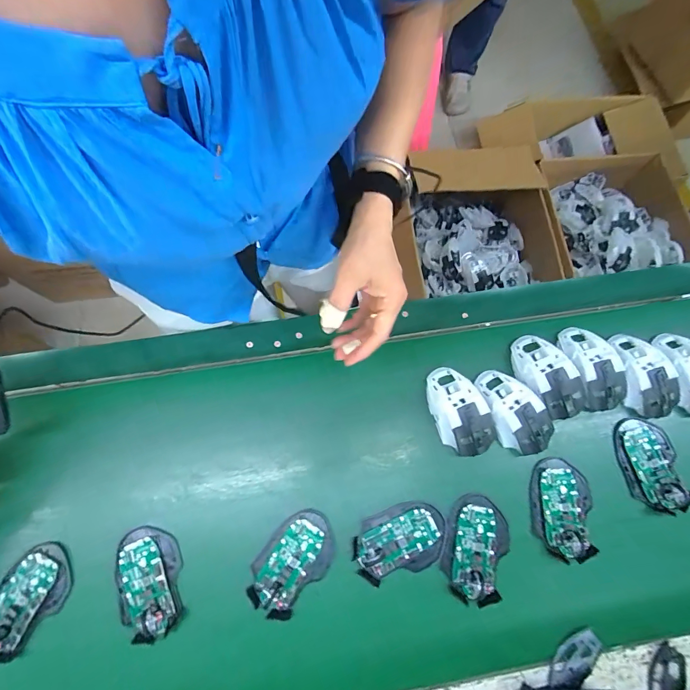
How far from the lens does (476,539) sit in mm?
452

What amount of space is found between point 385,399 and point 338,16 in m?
0.459

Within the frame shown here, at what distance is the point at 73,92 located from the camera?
151 mm

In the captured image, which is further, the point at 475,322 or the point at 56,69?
the point at 475,322

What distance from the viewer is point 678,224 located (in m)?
0.984

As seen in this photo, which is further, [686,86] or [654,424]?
[686,86]

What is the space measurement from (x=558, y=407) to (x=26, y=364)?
2.280ft

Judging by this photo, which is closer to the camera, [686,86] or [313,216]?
[313,216]

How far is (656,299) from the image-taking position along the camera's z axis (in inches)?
22.43

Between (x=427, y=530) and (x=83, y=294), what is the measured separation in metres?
1.317

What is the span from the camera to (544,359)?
0.495 metres

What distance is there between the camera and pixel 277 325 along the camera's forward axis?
0.526m

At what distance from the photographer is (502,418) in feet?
1.550

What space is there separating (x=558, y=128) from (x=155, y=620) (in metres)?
1.994

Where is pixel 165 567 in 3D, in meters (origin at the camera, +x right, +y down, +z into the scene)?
(-0.210, 0.259, 0.440)

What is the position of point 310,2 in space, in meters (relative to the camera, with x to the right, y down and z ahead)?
(-0.016, -0.157, 0.173)

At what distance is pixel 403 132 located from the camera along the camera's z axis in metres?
0.346

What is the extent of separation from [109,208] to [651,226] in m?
1.294

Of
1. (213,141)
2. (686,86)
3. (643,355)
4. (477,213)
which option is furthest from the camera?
(686,86)

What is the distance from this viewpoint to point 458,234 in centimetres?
107.5

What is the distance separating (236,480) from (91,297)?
3.639ft

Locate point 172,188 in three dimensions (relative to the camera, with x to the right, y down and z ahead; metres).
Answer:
(-0.092, -0.083, 0.201)

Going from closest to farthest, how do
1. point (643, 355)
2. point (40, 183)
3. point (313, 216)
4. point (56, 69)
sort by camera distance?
1. point (56, 69)
2. point (40, 183)
3. point (313, 216)
4. point (643, 355)
